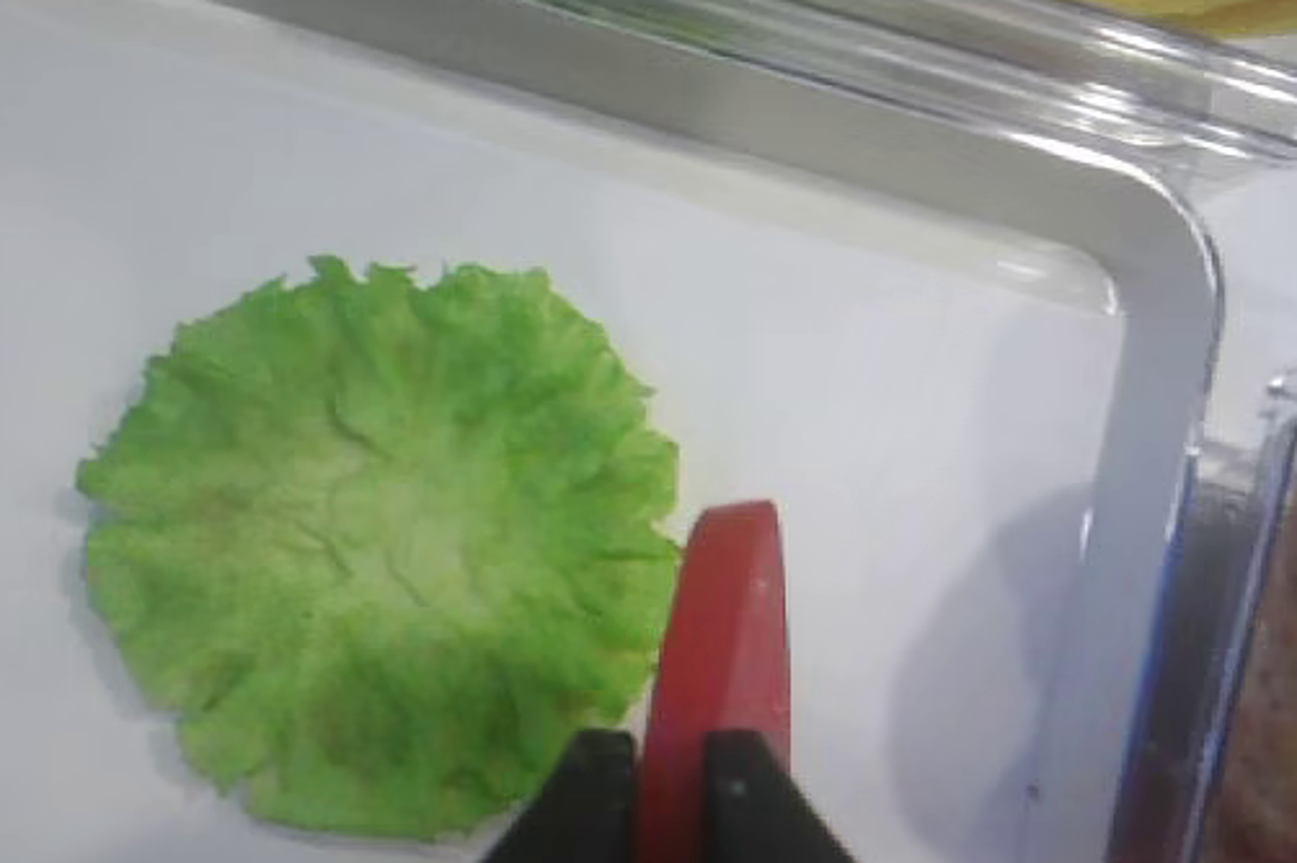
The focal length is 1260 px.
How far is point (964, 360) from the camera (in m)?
0.29
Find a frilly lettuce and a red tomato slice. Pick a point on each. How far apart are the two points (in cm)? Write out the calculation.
Frilly lettuce: pixel (388, 647), depth ≈ 25.2 cm
Red tomato slice: pixel (727, 639), depth ≈ 12.9 cm
Difference across the image ≈ 6.3 cm
Depth difference = 25.2 - 12.9 = 12.3 cm
Straight-line distance = √(difference across the image² + depth difference²) = √(6.3² + 12.3²) = 13.8 cm
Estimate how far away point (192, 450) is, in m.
0.25
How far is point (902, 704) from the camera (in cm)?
28.1
